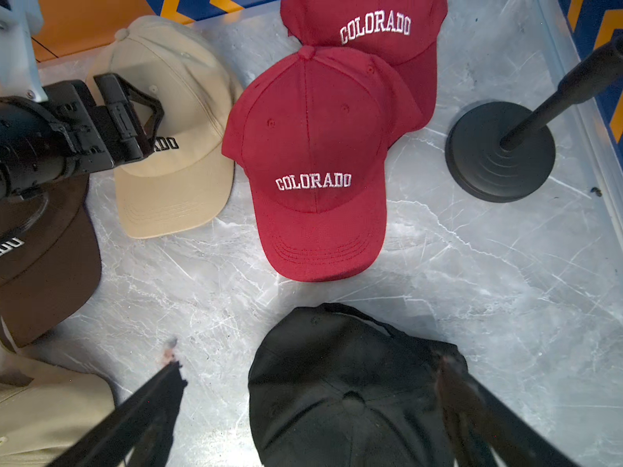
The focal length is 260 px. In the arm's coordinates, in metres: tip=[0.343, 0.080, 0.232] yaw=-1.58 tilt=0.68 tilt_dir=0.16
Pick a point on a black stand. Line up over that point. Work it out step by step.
Black stand: at (498, 149)
Where the gripper would land: (332, 323)
Error right in the picture ≈ 0.188 m
Error up in the picture ≈ 0.176 m
Picture right, in the arm's axes = (cos(yaw), sin(yaw)) = (cos(-1.58), sin(-1.58)) = (-0.009, -1.000)
Picture up, in the arm's axes = (-sin(yaw), cos(yaw)) = (1.000, -0.009)
Move = error right · picture right + error up · picture up = 0.188 · (-0.009, -1.000) + 0.176 · (1.000, -0.009) = (0.174, -0.190) m
Goal = tip + move = (0.343, 0.080) + (0.174, -0.190) = (0.517, -0.110) m
Distance to move = √(0.174² + (-0.190)²) = 0.258 m
Lined up before moving (within 0.02 m)? 0.258 ≥ 0.02, so no
